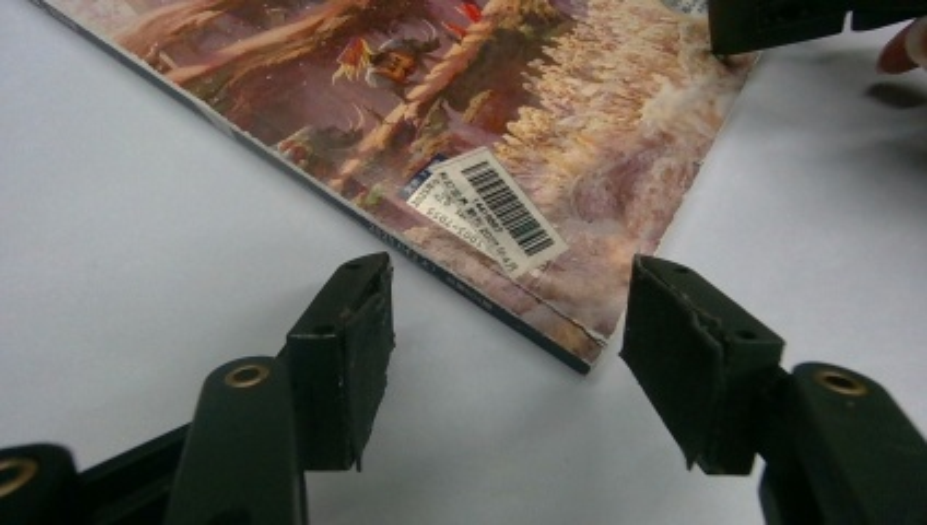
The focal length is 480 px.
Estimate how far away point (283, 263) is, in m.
0.118
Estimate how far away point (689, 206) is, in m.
0.144
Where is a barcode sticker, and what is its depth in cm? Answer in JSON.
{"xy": [490, 206], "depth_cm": 12.5}
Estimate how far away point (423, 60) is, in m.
0.147
